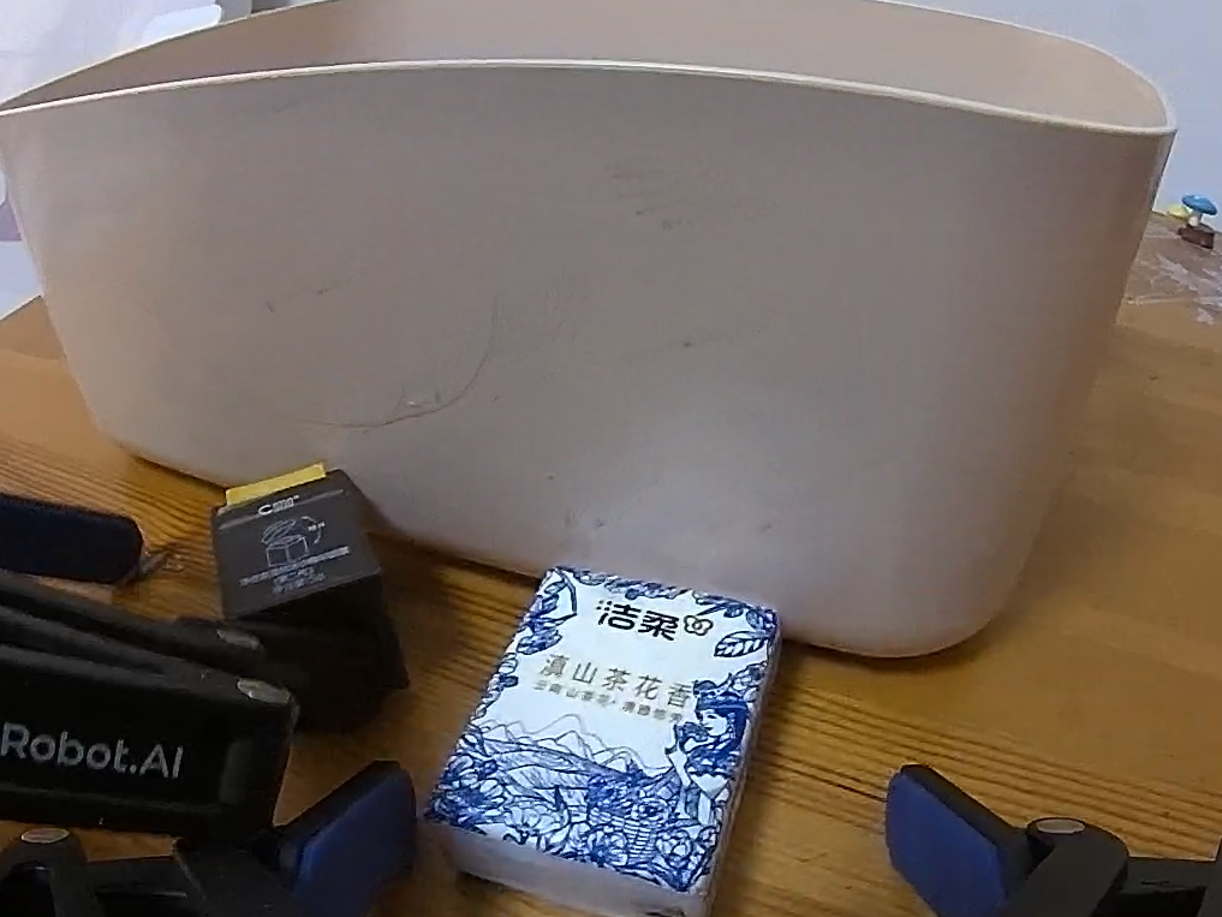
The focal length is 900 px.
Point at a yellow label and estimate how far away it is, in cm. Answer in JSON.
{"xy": [278, 486], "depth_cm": 18.3}
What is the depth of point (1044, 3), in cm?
43.5
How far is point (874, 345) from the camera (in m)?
0.130
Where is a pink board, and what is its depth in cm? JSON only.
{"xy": [9, 66], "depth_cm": 60.9}
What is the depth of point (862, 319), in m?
0.128
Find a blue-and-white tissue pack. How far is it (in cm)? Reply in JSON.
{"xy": [617, 746], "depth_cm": 14.6}
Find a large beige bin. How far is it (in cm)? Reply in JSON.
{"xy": [597, 271], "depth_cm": 13.4}
